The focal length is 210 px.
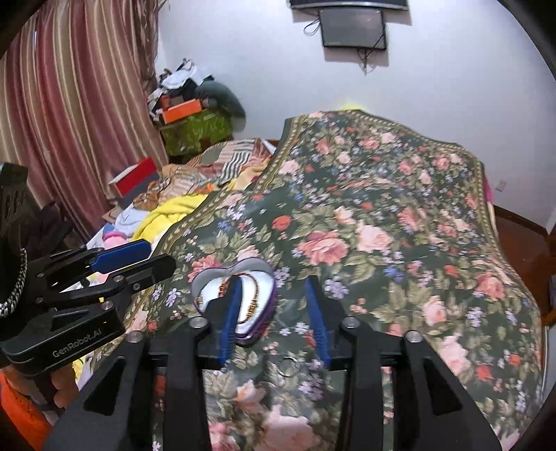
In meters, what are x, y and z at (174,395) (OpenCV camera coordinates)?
(-0.027, 0.047, 0.043)

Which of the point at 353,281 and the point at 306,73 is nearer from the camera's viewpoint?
the point at 353,281

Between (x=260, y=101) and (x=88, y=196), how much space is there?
1521 millimetres

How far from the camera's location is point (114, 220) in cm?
94.7

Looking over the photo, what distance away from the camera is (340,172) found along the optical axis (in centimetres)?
56.4

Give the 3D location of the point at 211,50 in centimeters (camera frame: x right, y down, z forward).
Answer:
(-49.5, -147.4, 125.8)

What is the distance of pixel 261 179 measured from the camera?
0.562 m

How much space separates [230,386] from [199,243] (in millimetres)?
220

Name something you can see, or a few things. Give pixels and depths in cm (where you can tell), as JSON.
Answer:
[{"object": "tin", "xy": [222, 278], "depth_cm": 25.9}, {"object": "thin metal ring", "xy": [287, 367]}, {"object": "bedspread", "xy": [382, 215], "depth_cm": 32.9}]

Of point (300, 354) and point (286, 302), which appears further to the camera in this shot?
point (286, 302)

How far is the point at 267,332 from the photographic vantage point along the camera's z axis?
8.66 inches

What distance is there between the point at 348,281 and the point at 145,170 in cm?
119.6

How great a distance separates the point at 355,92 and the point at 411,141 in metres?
0.831

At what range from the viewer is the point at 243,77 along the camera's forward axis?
4.462 feet

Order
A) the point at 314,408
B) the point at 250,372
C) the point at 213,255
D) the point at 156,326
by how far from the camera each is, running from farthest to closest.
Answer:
1. the point at 213,255
2. the point at 156,326
3. the point at 250,372
4. the point at 314,408

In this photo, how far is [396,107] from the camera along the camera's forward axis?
1.041m

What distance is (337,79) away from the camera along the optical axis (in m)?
1.105

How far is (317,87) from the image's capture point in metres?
1.208
